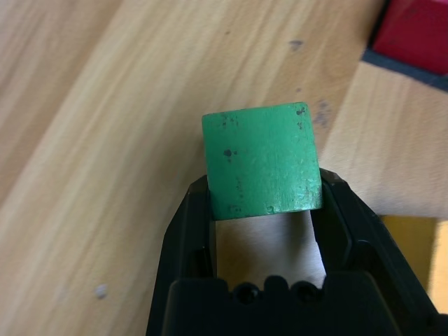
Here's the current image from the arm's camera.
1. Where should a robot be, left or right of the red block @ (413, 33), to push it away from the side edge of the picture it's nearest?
Right
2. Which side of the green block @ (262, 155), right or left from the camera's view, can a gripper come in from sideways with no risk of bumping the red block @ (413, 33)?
Left
